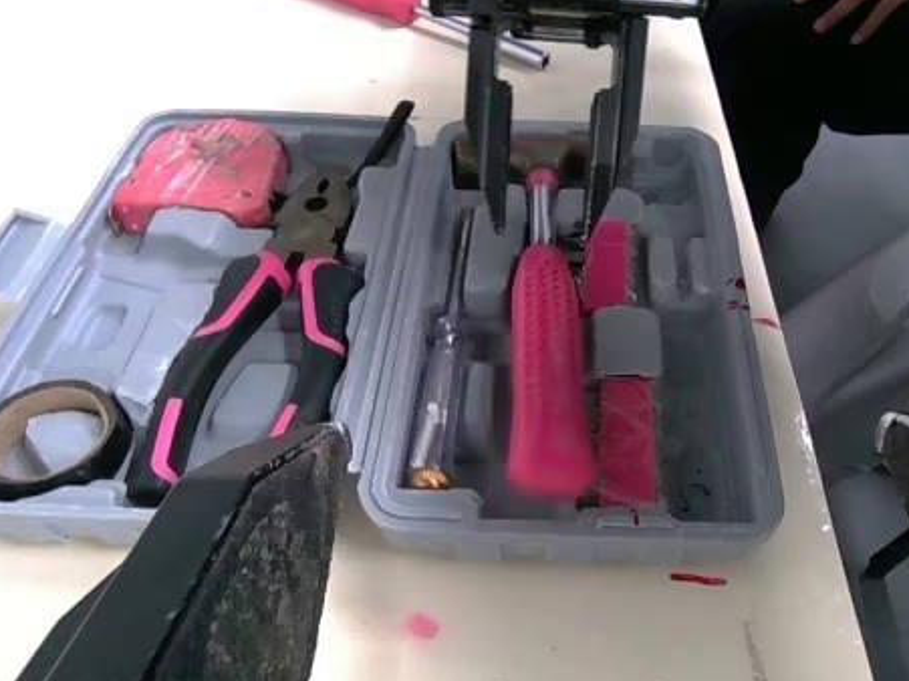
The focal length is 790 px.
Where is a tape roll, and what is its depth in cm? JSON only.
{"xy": [35, 434], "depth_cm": 22.7}
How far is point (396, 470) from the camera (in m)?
0.223
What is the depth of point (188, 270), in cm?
28.3
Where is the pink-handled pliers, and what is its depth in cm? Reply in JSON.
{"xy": [317, 343], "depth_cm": 25.3}
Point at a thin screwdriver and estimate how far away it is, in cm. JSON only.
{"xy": [444, 389], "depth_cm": 24.9}
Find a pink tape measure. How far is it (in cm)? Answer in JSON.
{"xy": [202, 172], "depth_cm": 30.7}
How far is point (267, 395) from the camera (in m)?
0.241
